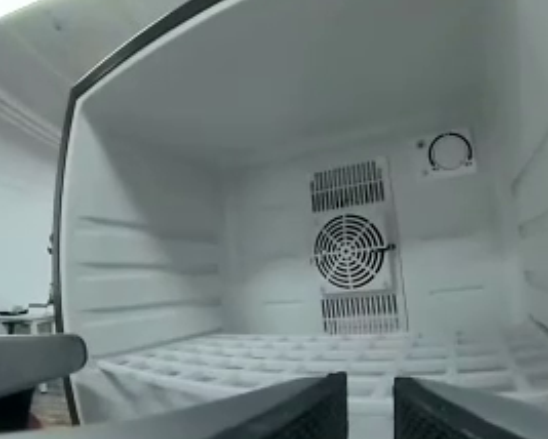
1. Let me know the depth of pixel (x=493, y=152).
approximately 245 millimetres
2. Let me check the distance from pixel (x=493, y=152) to pixel (x=154, y=134).
approximately 344 millimetres
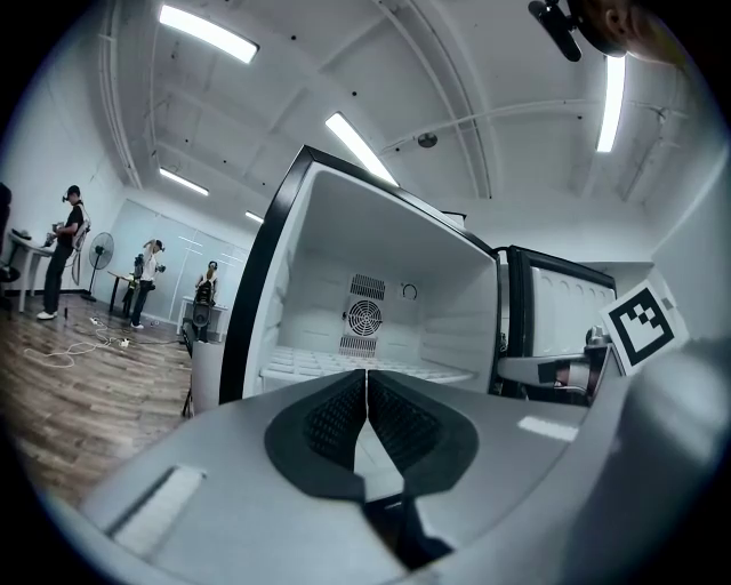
3. Let me know the depth of the round fan seen at (x=364, y=315).
approximately 395 millimetres
4. Let me check the distance from pixel (x=401, y=279) to the round fan seen at (x=364, y=315).
approximately 139 millimetres
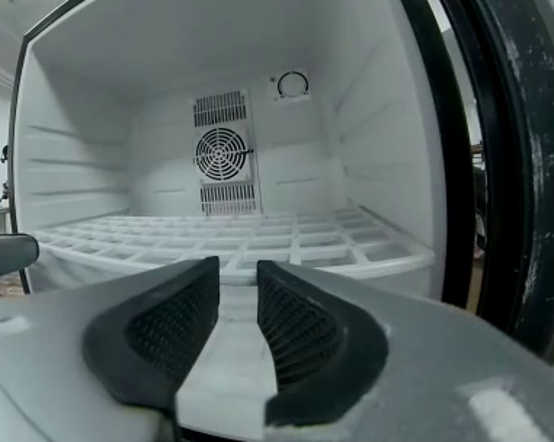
5. Let me know the depth of pixel (x=140, y=140).
approximately 318 millimetres
6. Let me check the distance from pixel (x=394, y=191) to pixel (x=181, y=269).
approximately 142 millimetres
